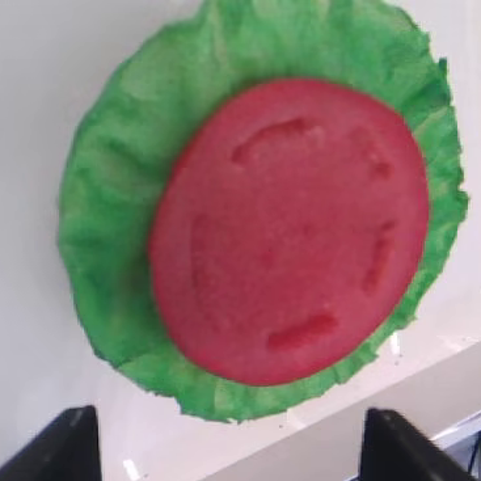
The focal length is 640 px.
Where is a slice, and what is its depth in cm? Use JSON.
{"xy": [288, 232], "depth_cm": 16.9}
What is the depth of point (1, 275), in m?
0.176
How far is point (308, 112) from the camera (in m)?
0.158
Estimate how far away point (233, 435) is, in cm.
22.5
